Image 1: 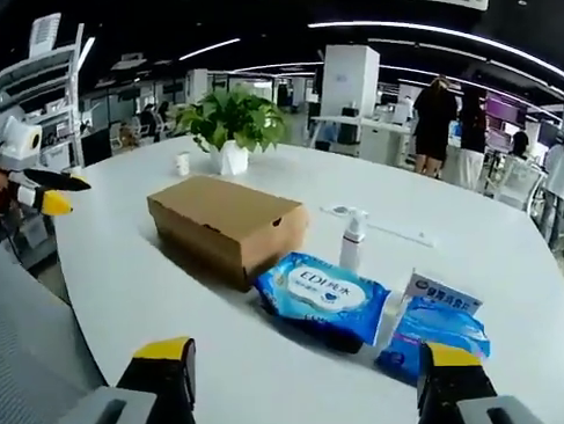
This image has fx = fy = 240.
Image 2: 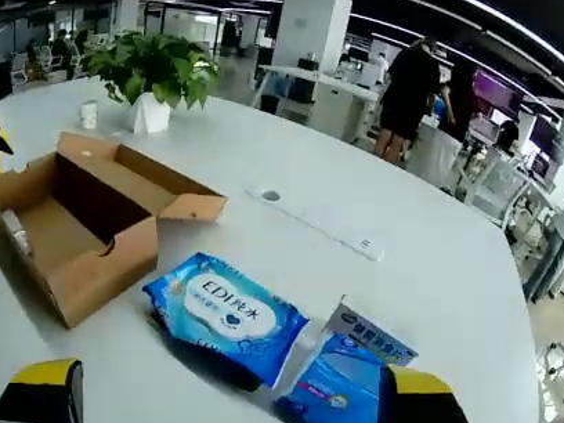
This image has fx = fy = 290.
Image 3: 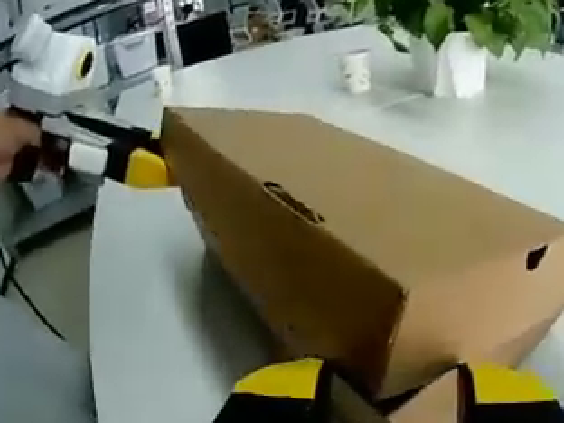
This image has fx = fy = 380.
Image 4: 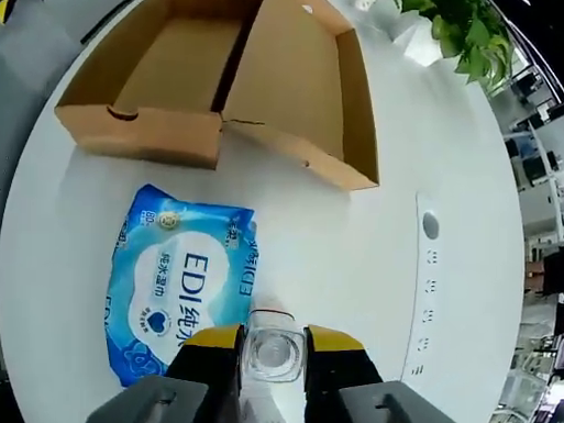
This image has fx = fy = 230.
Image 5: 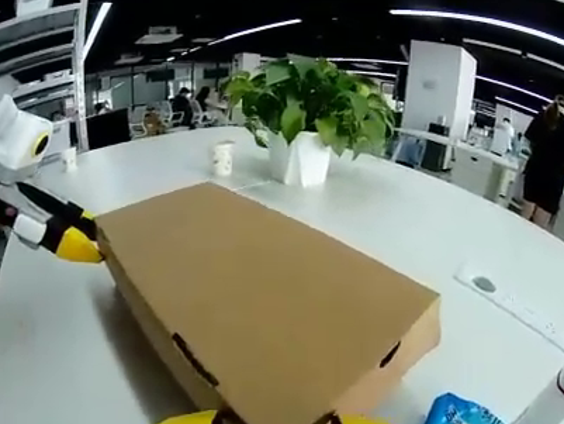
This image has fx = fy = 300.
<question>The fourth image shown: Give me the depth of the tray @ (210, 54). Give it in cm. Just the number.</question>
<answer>25.6</answer>
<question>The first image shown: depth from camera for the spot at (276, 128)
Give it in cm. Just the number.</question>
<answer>80.1</answer>
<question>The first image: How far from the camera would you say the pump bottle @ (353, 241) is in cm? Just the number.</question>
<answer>33.9</answer>
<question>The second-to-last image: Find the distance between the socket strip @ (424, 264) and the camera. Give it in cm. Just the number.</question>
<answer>27.3</answer>
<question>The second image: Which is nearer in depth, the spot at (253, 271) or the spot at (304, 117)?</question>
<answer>spot at (253, 271)</answer>
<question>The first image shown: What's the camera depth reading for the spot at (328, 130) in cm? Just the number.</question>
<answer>445.5</answer>
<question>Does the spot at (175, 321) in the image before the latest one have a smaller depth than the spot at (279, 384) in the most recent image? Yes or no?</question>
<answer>no</answer>
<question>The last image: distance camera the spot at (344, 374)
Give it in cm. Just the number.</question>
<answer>11.2</answer>
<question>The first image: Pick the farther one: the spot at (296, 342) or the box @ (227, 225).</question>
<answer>box @ (227, 225)</answer>
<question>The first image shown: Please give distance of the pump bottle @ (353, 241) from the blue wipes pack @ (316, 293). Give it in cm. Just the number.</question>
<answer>9.5</answer>
